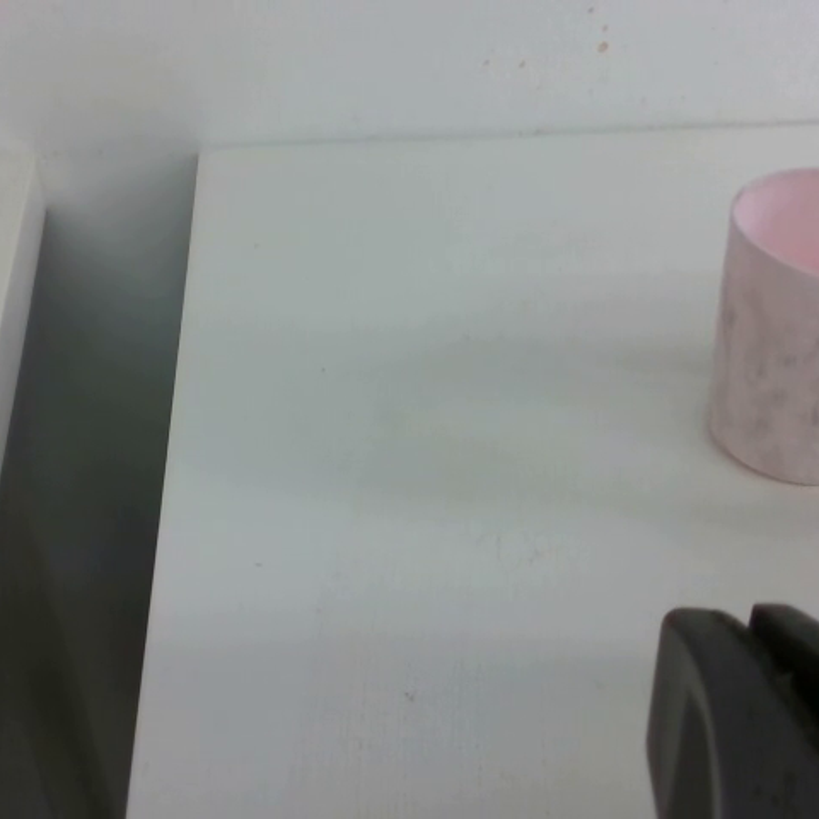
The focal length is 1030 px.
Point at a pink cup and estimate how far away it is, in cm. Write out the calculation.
Location: (797, 384)
Edge pixels: (795, 171), (795, 482)
Size in the image = 482 - 171 = 311 px
Actual size ≈ 10.3 cm
Distance = focal length · actual size / size in the image = 1030 · 10.3 / 311 = 34.1 cm
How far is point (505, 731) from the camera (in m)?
0.280
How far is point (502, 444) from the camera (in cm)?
37.2
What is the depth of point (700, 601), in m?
0.314
